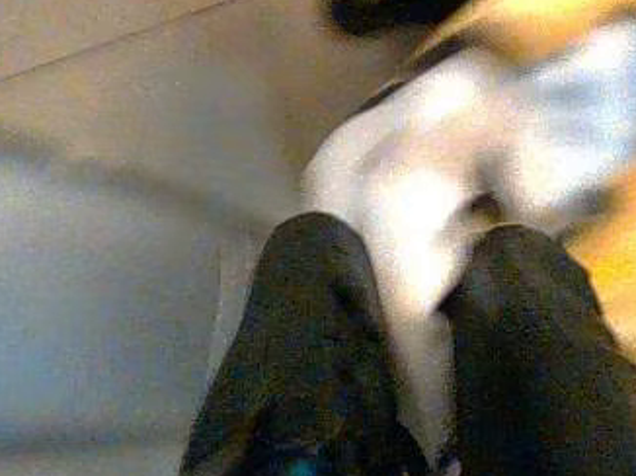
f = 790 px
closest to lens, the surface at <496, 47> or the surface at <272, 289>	The surface at <272, 289>
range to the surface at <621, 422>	65 mm
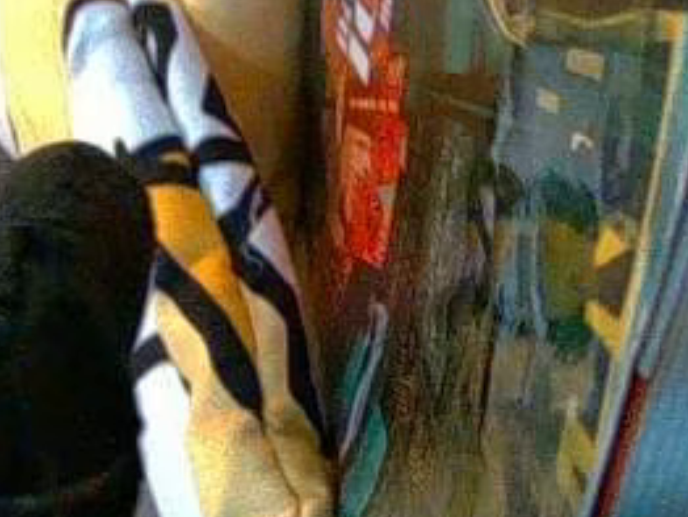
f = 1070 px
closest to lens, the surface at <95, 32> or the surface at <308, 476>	The surface at <308, 476>
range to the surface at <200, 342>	199 mm
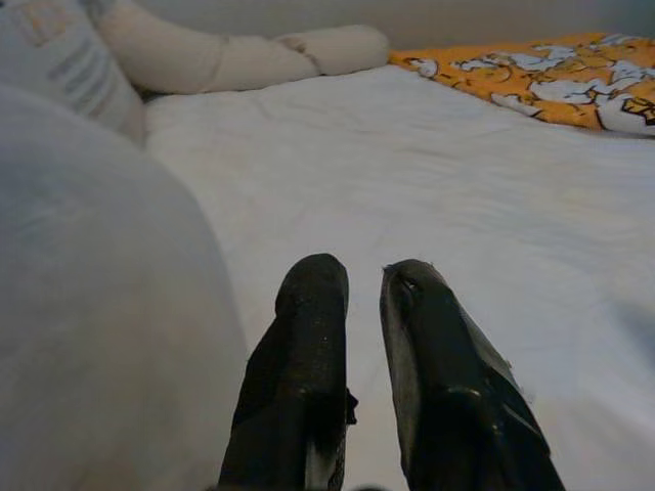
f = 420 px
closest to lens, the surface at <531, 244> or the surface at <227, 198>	The surface at <531, 244>
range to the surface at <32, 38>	493 mm
